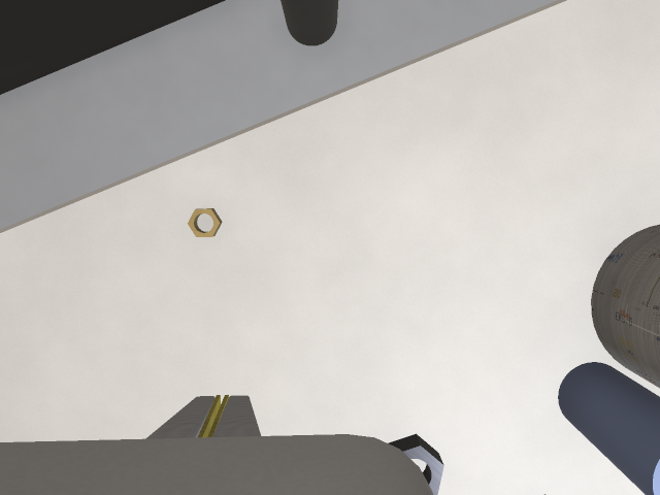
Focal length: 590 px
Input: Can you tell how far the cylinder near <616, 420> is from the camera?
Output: 23.1 cm
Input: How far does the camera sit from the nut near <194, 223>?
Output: 26.7 cm
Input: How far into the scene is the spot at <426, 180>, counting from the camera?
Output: 27.2 cm
